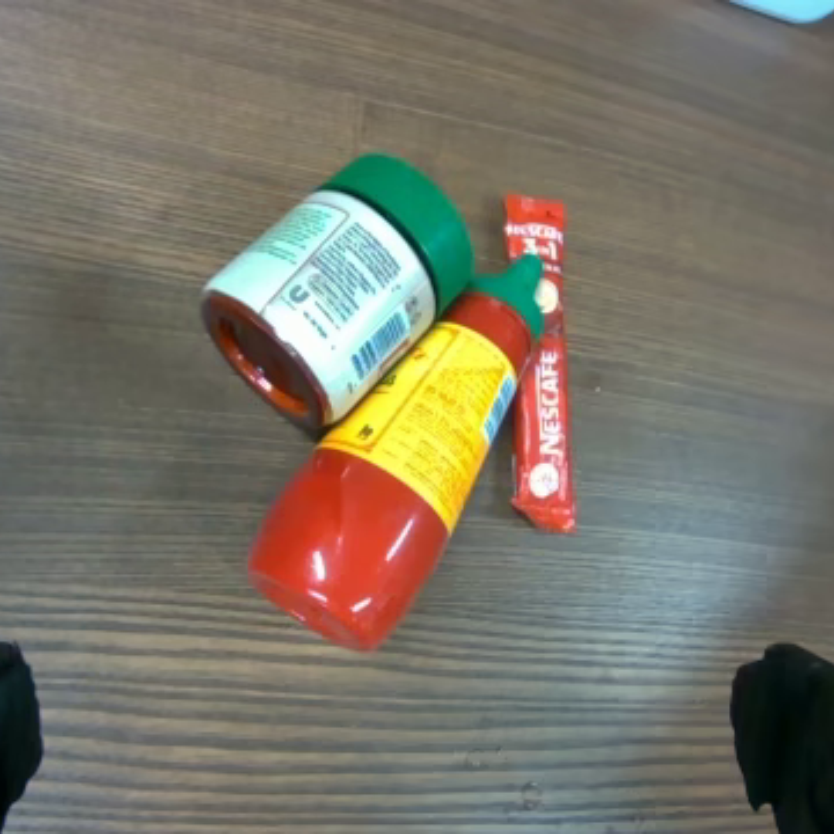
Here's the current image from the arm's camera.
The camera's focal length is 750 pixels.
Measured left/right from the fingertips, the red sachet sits 6.2cm right.
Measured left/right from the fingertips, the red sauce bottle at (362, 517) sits 1.1cm left.
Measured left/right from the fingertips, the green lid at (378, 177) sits 0.6cm left.
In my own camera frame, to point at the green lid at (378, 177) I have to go up.
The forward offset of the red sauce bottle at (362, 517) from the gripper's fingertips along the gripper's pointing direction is 13.5cm.
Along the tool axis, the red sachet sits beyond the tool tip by 28.3cm.
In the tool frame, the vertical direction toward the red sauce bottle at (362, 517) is down.
